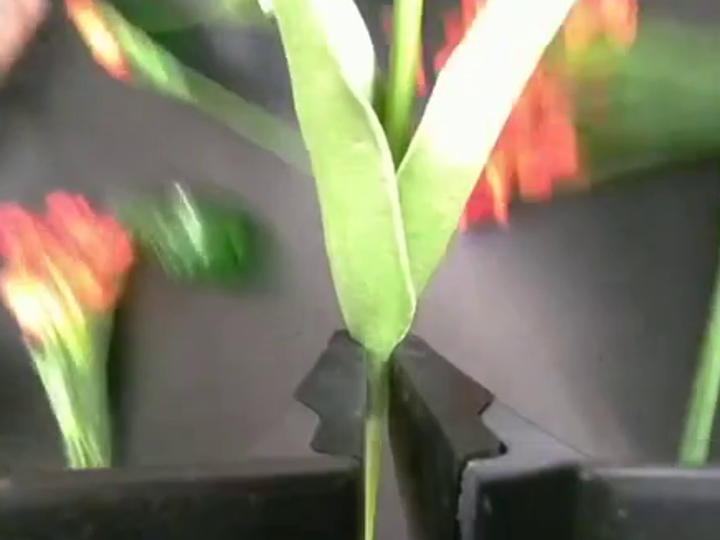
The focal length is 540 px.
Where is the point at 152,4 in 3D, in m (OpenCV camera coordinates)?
(-0.206, -0.264, 0.516)

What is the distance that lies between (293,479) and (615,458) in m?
0.275

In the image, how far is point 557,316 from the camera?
11.40 inches

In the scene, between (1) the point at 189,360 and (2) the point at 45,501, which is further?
(1) the point at 189,360

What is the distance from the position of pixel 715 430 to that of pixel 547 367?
0.077 m

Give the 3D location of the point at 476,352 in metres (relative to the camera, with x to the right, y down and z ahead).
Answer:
(0.065, 0.047, 0.306)

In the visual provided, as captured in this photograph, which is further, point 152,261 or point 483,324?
point 152,261

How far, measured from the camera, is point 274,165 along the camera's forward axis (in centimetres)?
40.2

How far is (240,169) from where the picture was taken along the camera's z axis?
41.7 centimetres

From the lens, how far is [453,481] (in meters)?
0.064

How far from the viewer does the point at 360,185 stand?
95mm

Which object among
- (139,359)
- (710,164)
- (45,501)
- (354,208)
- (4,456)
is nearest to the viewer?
(45,501)

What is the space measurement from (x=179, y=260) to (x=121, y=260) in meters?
0.124

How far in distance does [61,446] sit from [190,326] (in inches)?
6.83

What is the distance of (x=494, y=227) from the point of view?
0.314 meters

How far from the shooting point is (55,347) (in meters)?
0.439

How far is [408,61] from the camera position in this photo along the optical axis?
0.101 m
